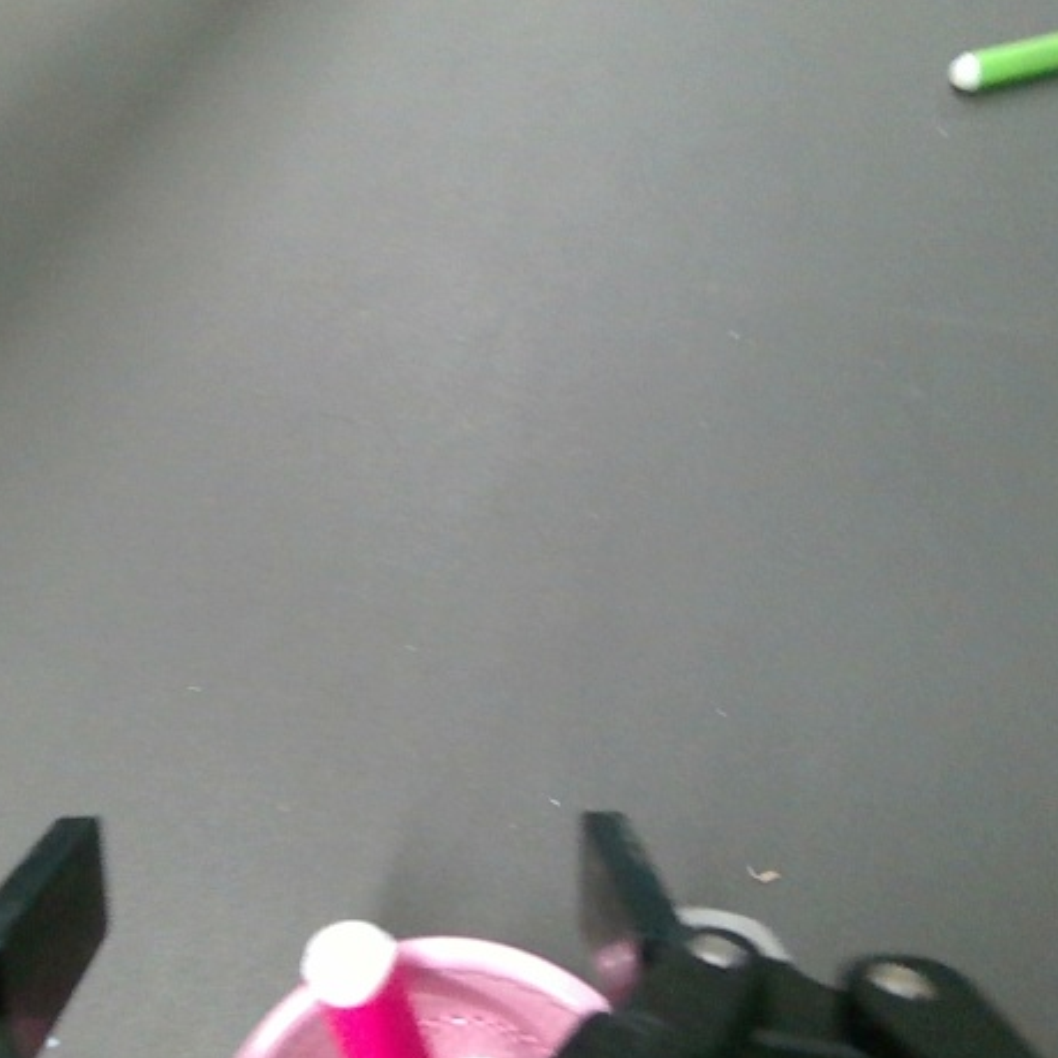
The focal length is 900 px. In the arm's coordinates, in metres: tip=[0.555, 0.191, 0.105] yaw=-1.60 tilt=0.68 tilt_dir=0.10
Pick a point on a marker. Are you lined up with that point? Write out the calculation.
Marker: pixel (374, 1029)
Going straight down, the gripper lands at: (407, 967)
Gap right in the picture ~ 0.005 m, after correcting for the viewing angle (in raw pixels, the point is left of the landing spot)
Gap up in the picture ~ -0.024 m
Picture right, in the arm's axes = (cos(yaw), sin(yaw)) = (cos(-1.60), sin(-1.60)) = (-0.029, -1.000)
Picture up, in the arm's axes = (-sin(yaw), cos(yaw)) = (1.000, -0.029)
Move = gap right * picture right + gap up * picture up = 0.005 * (-0.029, -1.000) + (-0.024) * (1.000, -0.029) = (-0.024, -0.004) m
Target = tip + move = (0.555, 0.191) + (-0.024, -0.004) = (0.531, 0.187) m
Length of the move = sqrt((-0.024)**2 + (-0.004)**2) = 0.024 m
Lined up (within 0.02 m)? 0.024 >= 0.02, so no
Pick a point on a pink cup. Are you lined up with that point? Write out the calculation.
Pink cup: pixel (475, 1015)
Going straight down, the gripper lands at: (407, 967)
Gap right in the picture ~ 0.022 m
Gap up in the picture ~ -0.019 m
Picture right, in the arm's axes = (cos(yaw), sin(yaw)) = (cos(-1.60), sin(-1.60)) = (-0.029, -1.000)
Picture up, in the arm's axes = (-sin(yaw), cos(yaw)) = (1.000, -0.029)
Move = gap right * picture right + gap up * picture up = 0.022 * (-0.029, -1.000) + (-0.019) * (1.000, -0.029) = (-0.020, -0.021) m
Target = tip + move = (0.555, 0.191) + (-0.020, -0.021) = (0.535, 0.170) m
Length of the move = sqrt((-0.020)**2 + (-0.021)**2) = 0.029 m
Lined up (within 0.02 m)? 0.029 >= 0.02, so no
